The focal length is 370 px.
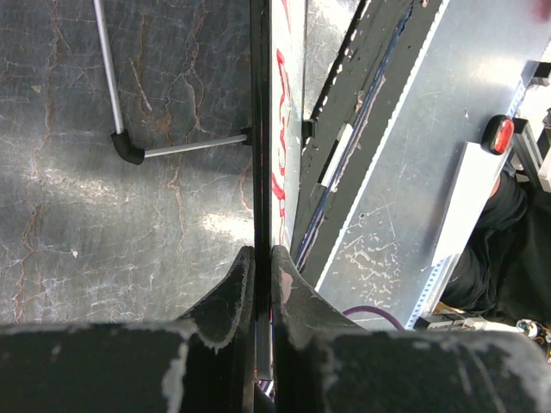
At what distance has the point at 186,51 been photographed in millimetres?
248

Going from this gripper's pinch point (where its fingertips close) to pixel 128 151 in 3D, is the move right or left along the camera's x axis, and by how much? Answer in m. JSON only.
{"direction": "left", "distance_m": 0.093}

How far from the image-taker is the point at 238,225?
1.101ft

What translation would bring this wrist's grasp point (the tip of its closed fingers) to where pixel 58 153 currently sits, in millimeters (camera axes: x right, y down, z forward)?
(-125, -51, 69)

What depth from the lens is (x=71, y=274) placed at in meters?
0.248

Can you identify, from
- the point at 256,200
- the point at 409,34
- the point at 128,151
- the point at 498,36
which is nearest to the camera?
the point at 256,200

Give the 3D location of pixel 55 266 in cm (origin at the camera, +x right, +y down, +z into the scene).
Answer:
(-14.5, 3.9, 24.0)

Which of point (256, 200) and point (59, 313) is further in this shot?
point (59, 313)

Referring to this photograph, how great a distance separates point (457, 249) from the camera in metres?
0.730

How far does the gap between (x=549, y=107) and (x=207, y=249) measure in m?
0.853

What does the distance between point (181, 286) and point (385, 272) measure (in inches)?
14.00

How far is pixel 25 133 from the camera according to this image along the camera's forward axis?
0.668 ft

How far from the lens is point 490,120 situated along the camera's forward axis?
0.636 meters

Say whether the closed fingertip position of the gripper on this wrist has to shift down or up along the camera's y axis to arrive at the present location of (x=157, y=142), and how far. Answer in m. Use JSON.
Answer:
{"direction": "up", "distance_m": 0.064}

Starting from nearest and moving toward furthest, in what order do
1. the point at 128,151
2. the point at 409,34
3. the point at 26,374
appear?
the point at 26,374
the point at 128,151
the point at 409,34

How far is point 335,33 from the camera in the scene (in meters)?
0.336

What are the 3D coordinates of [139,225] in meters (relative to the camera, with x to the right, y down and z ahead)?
(-0.100, 0.014, 0.270)

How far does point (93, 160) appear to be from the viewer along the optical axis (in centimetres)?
23.3

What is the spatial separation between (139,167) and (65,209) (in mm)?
54

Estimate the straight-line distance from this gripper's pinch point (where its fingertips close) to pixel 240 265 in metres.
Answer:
0.032

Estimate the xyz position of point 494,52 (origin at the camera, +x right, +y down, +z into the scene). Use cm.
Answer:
(32.9, -23.1, 56.2)

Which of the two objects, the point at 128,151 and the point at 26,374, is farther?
the point at 128,151

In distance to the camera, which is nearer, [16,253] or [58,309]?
[16,253]

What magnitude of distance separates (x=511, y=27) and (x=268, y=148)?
64.0 centimetres

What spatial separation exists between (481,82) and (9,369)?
2.177 ft

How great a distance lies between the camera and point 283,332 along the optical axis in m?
0.070

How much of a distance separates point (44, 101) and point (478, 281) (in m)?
1.061
